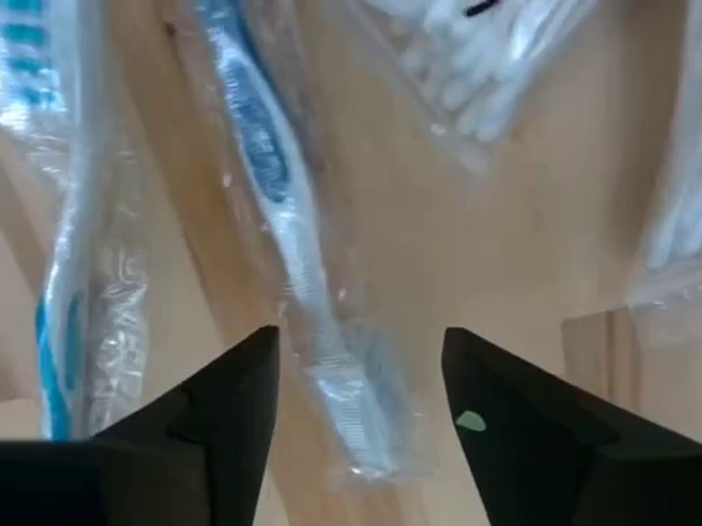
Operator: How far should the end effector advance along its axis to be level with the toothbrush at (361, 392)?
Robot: 1.7 centimetres.
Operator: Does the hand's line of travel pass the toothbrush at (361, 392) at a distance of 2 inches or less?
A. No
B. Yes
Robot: B
